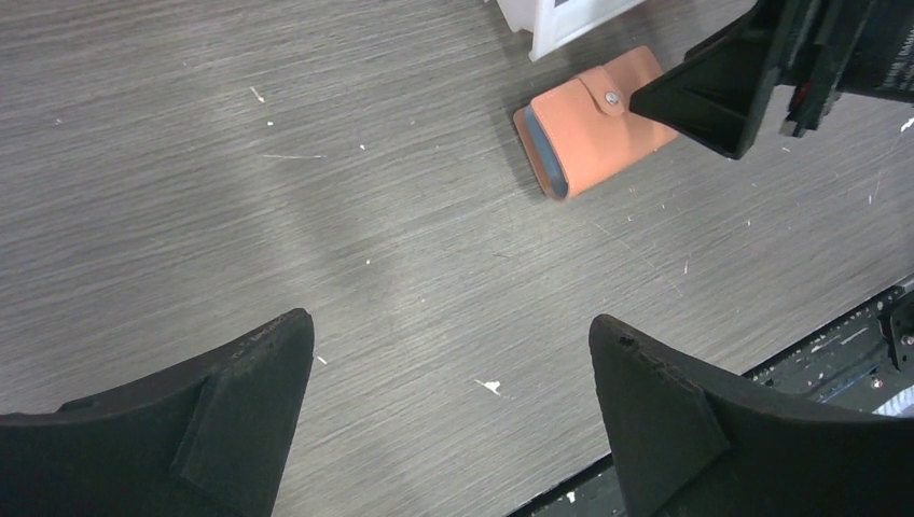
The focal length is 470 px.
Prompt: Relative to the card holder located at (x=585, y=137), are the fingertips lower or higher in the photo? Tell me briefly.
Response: In the photo, the fingertips appear lower than the card holder located at (x=585, y=137).

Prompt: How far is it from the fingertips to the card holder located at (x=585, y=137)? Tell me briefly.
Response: 20.2 cm in a straight line.

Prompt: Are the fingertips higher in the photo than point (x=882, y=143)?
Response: No.

